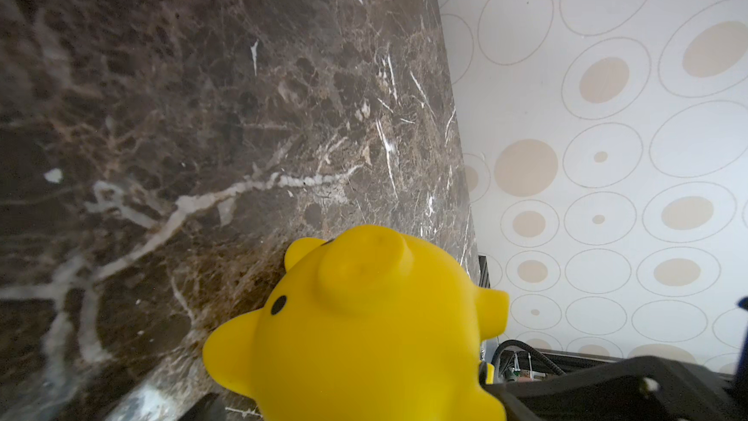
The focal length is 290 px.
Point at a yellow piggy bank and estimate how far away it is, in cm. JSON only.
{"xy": [354, 358], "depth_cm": 8.3}
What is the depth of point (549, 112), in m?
0.490
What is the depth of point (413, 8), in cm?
34.0
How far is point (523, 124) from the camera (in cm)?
51.5
